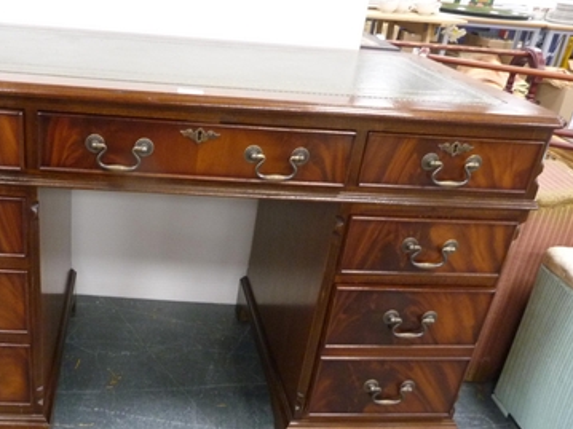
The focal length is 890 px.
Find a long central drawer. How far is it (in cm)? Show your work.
Location: (195, 149)
Opposite edges: (42, 139), (348, 158)
Apparent span = sqrt((348 - 42)^2 + (158 - 139)^2) = 307 px
Physical span ≈ 50.8 cm
Depth = focal length * physical span / apparent span = 890 * 50.8 / 307 = 147.3 cm
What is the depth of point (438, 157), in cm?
149.2
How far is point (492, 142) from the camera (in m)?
1.487
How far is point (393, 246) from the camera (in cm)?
157.8
